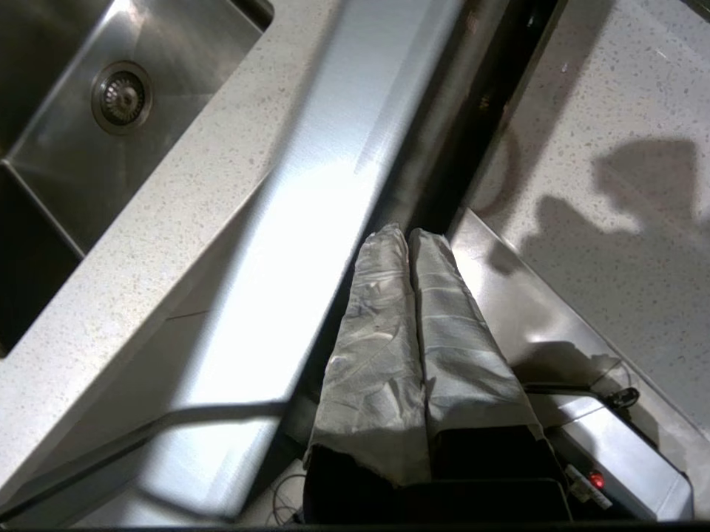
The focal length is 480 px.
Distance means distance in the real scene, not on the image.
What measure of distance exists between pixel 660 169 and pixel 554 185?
0.076 metres

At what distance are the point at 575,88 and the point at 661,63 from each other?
6.0cm

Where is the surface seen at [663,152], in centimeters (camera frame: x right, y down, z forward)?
(23.1, -8.5, 35.8)

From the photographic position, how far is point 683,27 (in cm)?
35.1

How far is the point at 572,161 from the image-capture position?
1.238ft

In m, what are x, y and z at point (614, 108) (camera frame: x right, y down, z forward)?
(0.198, -0.120, 0.367)

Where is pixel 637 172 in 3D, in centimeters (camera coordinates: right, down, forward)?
(21.5, -7.1, 36.4)

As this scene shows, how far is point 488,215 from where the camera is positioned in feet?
1.306

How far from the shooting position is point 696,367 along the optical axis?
358 mm

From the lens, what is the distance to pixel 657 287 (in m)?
0.364

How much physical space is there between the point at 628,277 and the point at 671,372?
3.10 inches

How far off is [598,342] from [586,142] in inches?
6.19

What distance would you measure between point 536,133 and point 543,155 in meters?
0.019

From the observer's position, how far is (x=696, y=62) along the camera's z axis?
0.350m

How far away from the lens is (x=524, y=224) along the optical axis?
0.390 meters

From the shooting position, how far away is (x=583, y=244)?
14.89 inches

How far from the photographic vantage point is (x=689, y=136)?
1.159 ft
